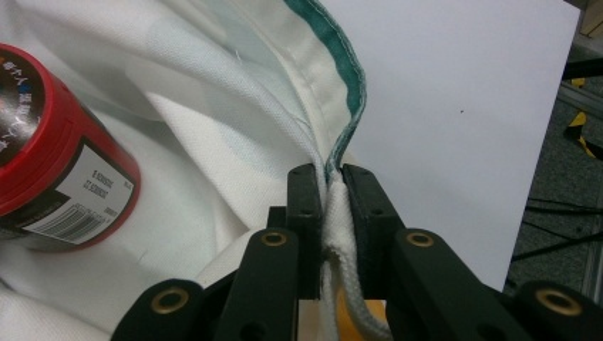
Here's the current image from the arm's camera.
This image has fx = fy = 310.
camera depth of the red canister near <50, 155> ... 10.3 centimetres
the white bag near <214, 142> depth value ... 12.5 centimetres
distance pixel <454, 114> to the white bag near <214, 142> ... 16.0 centimetres
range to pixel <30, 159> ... 9.8 centimetres
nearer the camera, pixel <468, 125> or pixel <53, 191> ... pixel <53, 191>
